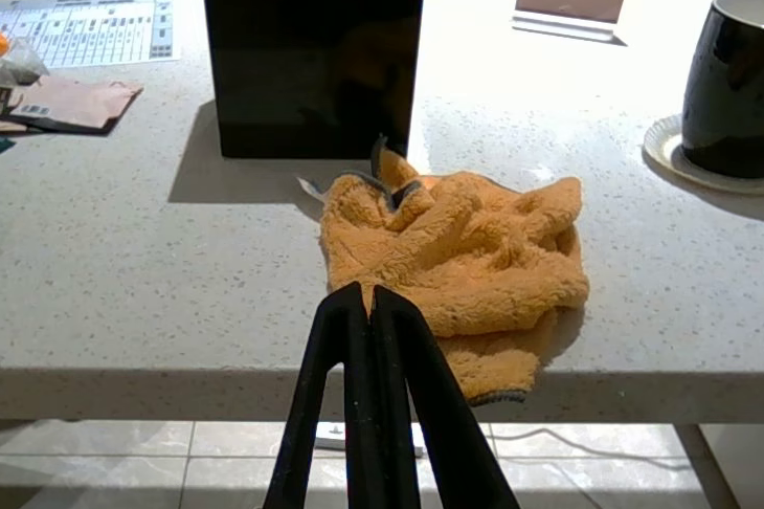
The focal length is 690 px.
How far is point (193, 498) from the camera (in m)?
1.371
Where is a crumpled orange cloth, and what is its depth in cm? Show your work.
Location: (464, 263)
Endpoints: (325, 259), (584, 301)
Apparent size = sqrt((584 - 325)^2 + (301 - 259)^2) = 262 px
Real size ≈ 13.8 cm
Distance from the camera = focal length * real size / apparent size = 690 * 13.8 / 262 = 36.3 cm
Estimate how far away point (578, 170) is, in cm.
47.6
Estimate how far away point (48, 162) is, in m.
0.489
